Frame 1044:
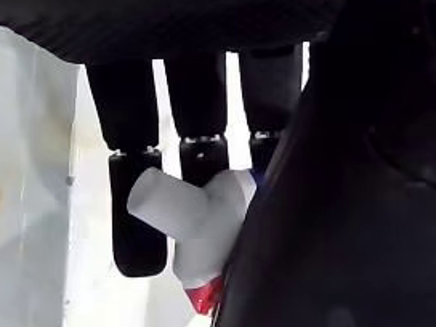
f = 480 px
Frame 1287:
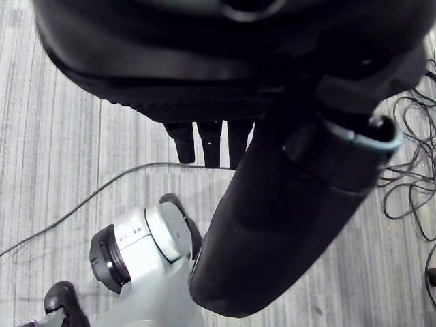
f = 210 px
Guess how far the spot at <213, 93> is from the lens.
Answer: 6.2 centimeters, roughly.
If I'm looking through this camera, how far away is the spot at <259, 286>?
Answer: That's 8.3 centimeters.
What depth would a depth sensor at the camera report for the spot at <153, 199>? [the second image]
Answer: It's about 57.5 centimeters away.
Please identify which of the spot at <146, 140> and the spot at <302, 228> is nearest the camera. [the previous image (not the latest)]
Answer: I'd say the spot at <302, 228>.
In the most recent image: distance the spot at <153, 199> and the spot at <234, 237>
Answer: 54.5 centimeters or so.
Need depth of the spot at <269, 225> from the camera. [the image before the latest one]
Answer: Looks like 6.8 centimeters.
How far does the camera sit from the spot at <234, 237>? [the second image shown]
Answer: 7.6 centimeters from the camera.
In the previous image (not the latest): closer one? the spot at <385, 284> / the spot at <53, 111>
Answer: The spot at <385, 284>, it seems.
